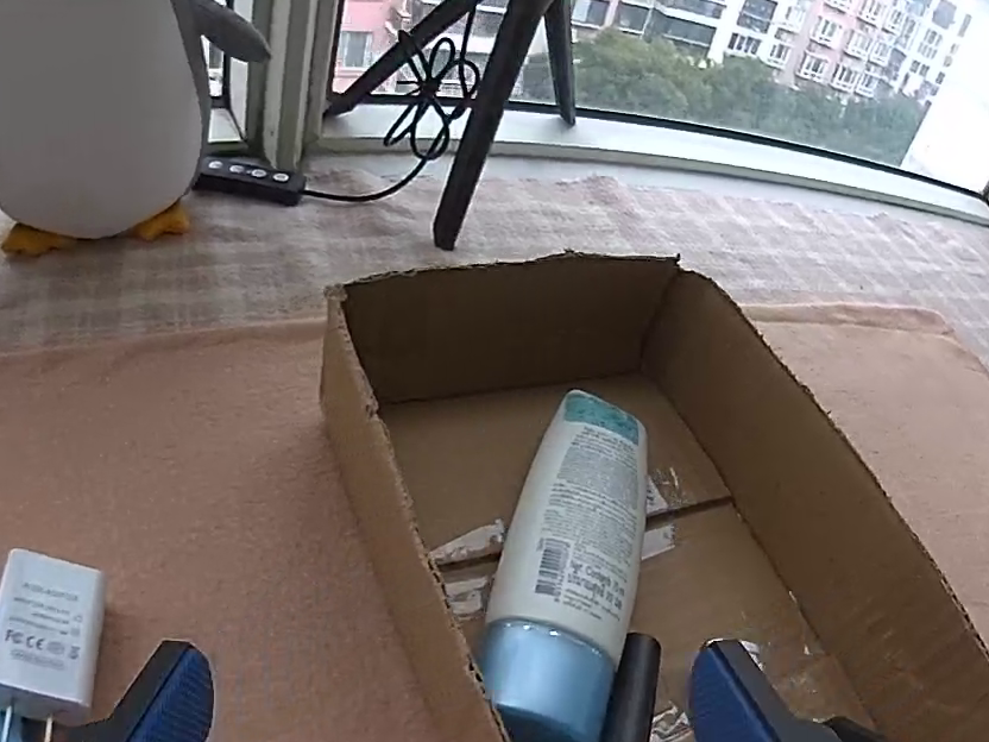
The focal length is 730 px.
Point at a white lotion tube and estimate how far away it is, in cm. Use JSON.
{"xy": [566, 542], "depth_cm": 22.7}
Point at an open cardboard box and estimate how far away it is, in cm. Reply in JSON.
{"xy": [347, 377], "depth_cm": 22.2}
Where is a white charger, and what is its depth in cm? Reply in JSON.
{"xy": [41, 630], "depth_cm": 18.0}
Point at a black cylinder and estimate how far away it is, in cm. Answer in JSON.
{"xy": [631, 709], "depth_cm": 20.6}
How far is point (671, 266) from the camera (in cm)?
29.9
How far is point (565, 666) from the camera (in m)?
0.201
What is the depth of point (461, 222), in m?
0.410
